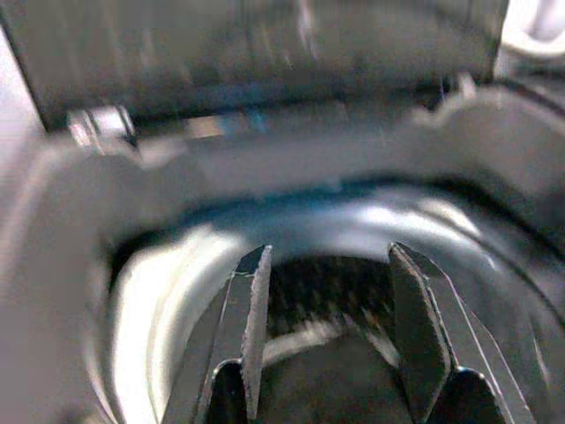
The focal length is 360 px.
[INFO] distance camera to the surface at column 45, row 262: 22.7 centimeters.
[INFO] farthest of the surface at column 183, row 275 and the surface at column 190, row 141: The surface at column 183, row 275.
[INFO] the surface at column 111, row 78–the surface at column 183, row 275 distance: 19.5 centimeters.
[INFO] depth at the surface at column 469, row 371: 6.4 centimeters.
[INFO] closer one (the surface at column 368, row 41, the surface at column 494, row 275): The surface at column 368, row 41.
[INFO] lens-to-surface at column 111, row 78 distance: 29.4 centimeters.
